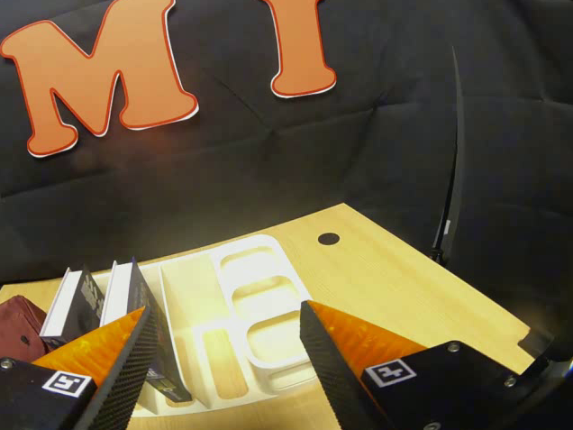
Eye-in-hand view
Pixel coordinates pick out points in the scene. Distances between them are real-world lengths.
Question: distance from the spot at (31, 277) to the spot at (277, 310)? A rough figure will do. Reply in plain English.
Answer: Going straight from the spot at (31, 277) to the spot at (277, 310) covers 70 cm.

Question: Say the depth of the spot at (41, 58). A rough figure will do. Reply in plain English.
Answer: Looking through the camera, the spot at (41, 58) is about 30 cm away.

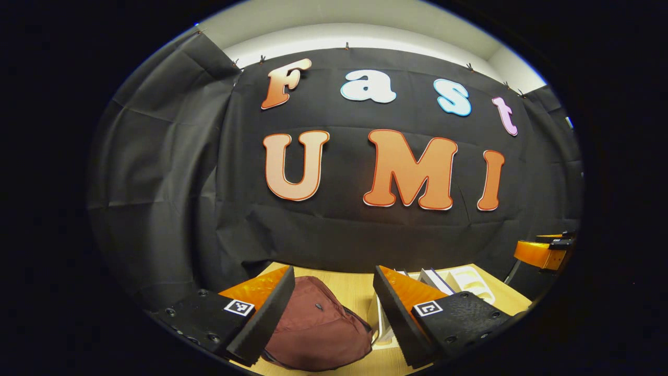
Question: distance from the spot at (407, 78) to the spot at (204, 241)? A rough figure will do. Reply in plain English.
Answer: Going straight from the spot at (407, 78) to the spot at (204, 241) covers 120 cm.

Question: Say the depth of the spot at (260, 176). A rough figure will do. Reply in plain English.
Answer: Looking through the camera, the spot at (260, 176) is about 66 cm away.

